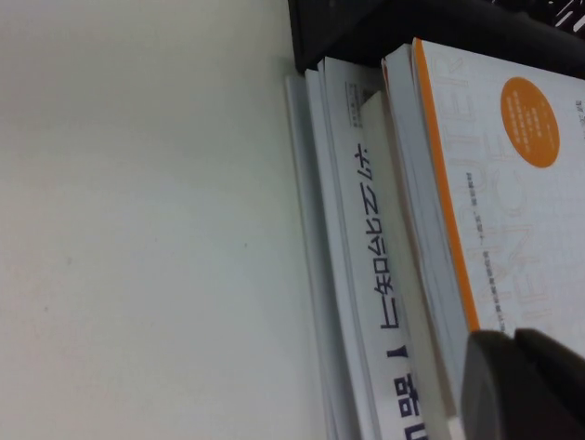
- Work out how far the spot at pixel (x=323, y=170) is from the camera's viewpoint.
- 28.9 cm.
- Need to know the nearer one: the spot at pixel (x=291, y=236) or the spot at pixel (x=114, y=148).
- The spot at pixel (x=114, y=148).
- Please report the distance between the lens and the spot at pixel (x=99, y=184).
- 23.8 cm.
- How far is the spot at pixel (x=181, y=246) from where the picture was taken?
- 25.1 cm.
